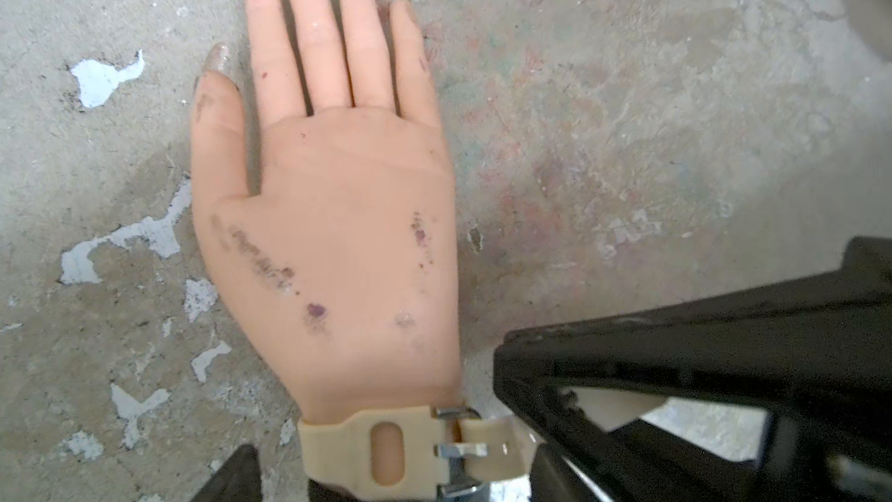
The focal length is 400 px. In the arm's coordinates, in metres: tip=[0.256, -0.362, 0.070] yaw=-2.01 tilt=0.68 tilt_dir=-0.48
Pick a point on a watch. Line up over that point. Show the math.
Watch: pixel (390, 452)
Where the gripper would land: (399, 459)
Error right in the picture ≈ -0.003 m
Error up in the picture ≈ 0.001 m
Picture right, in the arm's axes = (cos(yaw), sin(yaw)) = (cos(-2.01), sin(-2.01)) = (-0.425, -0.905)
Picture up, in the arm's axes = (-sin(yaw), cos(yaw)) = (0.905, -0.425)
Move = error right · picture right + error up · picture up = -0.003 · (-0.425, -0.905) + 0.001 · (0.905, -0.425) = (0.002, 0.002) m
Goal = tip + move = (0.256, -0.362) + (0.002, 0.002) = (0.258, -0.360) m
Distance to move = √(0.002² + 0.002²) = 0.003 m
Already lined up (within 0.02 m)? 0.003 < 0.02, so yes
